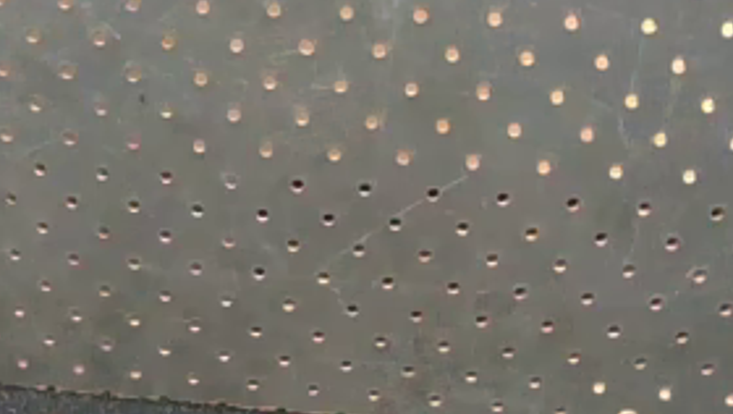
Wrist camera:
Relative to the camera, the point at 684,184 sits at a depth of 13.5 inches.
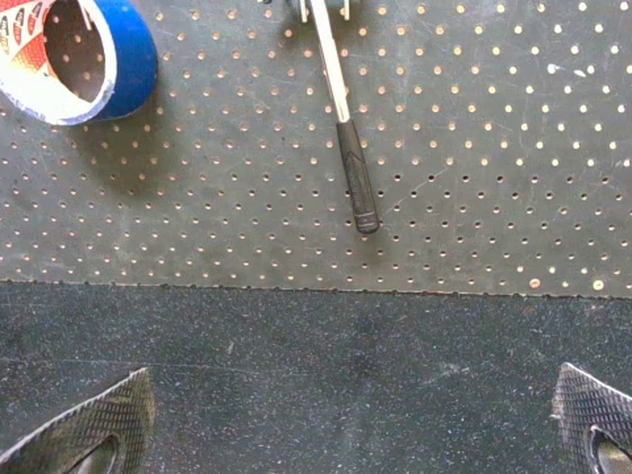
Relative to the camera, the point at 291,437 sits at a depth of 10.1 inches.
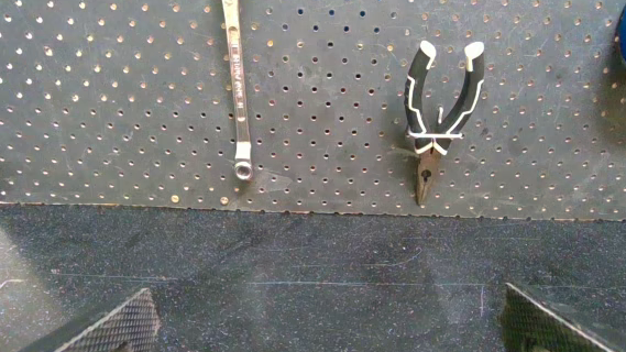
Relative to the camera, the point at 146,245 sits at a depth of 13.1 inches.
